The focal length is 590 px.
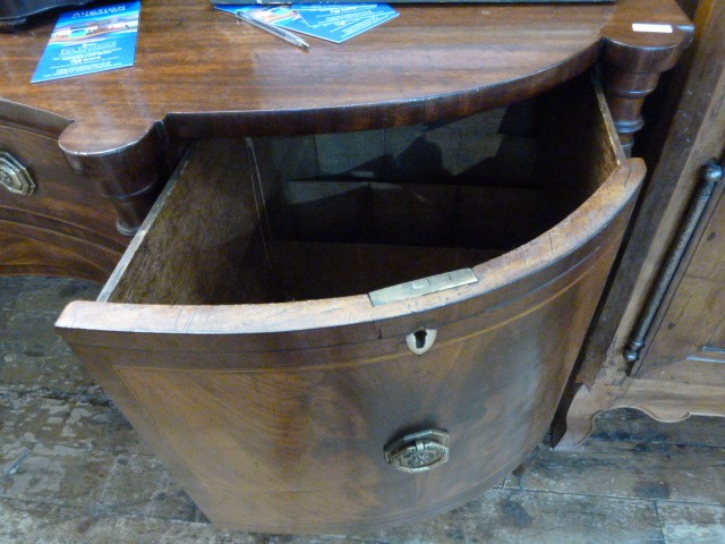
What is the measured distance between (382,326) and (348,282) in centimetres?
51

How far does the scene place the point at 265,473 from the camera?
470 millimetres

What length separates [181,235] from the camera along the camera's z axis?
553 millimetres

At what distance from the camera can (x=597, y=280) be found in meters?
0.44

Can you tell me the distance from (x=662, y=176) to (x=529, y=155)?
28 cm

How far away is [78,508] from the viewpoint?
0.87 metres

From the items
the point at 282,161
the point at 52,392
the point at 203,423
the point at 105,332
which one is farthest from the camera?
the point at 52,392

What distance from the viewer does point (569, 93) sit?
662 mm

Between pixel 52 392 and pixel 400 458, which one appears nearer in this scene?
pixel 400 458

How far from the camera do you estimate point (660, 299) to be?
674mm

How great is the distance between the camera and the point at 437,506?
1.87ft

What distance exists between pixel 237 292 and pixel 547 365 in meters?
0.40

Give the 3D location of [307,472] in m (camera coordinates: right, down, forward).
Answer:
(-0.04, 0.16, 0.47)

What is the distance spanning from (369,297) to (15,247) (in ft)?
2.21

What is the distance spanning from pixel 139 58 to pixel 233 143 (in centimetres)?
16

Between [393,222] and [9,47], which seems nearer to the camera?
[9,47]

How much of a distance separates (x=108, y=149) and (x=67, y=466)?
2.21 feet

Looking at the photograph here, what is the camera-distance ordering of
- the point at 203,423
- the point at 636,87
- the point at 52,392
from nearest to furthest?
1. the point at 203,423
2. the point at 636,87
3. the point at 52,392

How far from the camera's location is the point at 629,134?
581mm

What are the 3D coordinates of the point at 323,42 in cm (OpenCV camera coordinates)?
(-4, -22, 57)

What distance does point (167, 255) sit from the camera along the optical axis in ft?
1.70

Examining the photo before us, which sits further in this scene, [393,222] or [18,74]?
[393,222]

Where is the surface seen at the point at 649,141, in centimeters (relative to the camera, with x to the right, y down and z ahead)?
(31, -14, 63)
